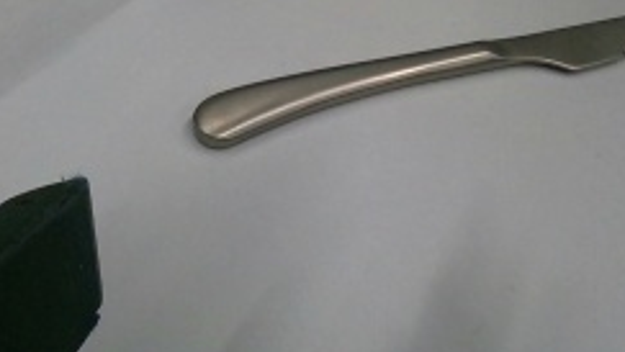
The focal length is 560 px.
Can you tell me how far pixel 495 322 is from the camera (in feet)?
0.48

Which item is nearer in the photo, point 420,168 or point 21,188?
point 21,188

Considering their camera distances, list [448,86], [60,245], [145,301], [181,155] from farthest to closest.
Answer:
[448,86], [181,155], [145,301], [60,245]

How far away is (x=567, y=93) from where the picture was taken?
20.3 cm

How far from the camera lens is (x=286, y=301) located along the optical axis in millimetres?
144

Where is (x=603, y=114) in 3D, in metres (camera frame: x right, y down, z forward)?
(0.104, -0.022, 0.198)

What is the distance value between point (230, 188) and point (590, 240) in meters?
0.11

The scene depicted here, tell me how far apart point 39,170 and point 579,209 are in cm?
16.1

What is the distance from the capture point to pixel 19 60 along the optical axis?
0.596 feet

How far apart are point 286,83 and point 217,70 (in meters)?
0.03

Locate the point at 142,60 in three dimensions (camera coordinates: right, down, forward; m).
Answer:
(-0.057, -0.039, 0.188)

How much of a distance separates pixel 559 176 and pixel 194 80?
123mm

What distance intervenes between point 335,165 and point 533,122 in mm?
74

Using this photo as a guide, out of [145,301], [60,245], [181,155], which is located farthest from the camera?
[181,155]

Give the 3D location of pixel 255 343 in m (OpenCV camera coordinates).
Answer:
(-0.014, 0.041, 0.137)

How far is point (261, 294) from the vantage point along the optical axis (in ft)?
0.47

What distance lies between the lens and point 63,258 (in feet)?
0.25

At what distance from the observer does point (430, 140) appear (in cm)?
18.2

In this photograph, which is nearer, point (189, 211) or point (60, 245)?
point (60, 245)

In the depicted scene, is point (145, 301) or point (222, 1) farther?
point (222, 1)

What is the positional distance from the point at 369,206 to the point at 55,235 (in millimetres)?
103

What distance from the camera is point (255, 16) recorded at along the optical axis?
208mm

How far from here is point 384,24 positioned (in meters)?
0.21
